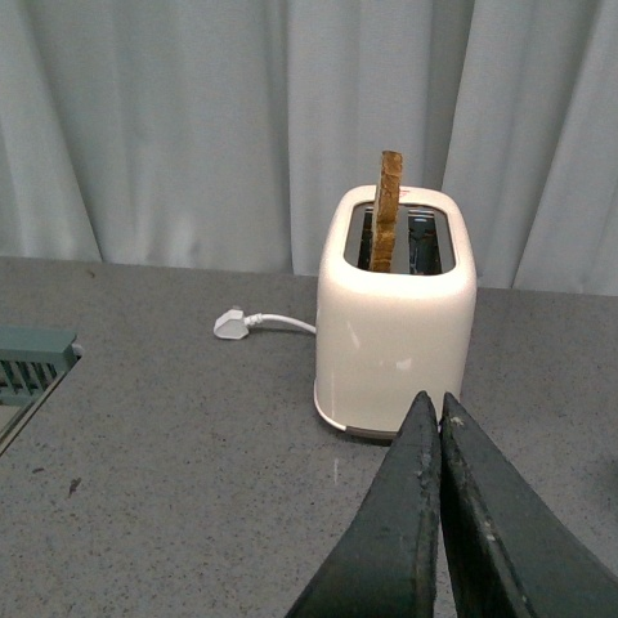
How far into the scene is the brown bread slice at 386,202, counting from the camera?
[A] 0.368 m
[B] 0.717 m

[A] 0.368 m

